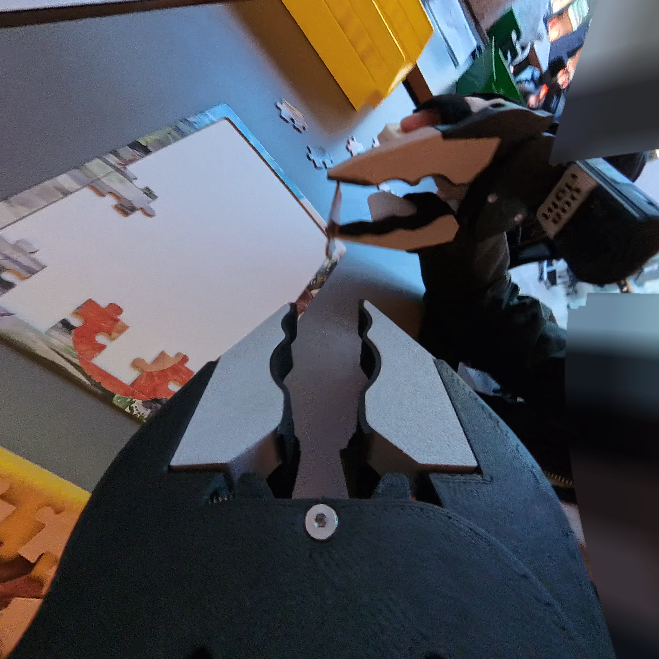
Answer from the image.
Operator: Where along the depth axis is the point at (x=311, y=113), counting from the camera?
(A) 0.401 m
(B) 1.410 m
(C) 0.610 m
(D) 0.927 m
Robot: (A)
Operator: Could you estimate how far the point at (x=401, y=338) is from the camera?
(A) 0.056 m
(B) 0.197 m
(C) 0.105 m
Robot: (C)
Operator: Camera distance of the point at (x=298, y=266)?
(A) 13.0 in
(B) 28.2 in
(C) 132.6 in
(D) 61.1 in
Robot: (A)
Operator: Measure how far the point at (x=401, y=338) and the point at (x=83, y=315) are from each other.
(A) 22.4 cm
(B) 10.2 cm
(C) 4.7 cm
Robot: (A)
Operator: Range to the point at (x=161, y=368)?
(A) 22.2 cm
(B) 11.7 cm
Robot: (A)
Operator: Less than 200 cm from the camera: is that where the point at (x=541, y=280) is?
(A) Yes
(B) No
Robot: (B)
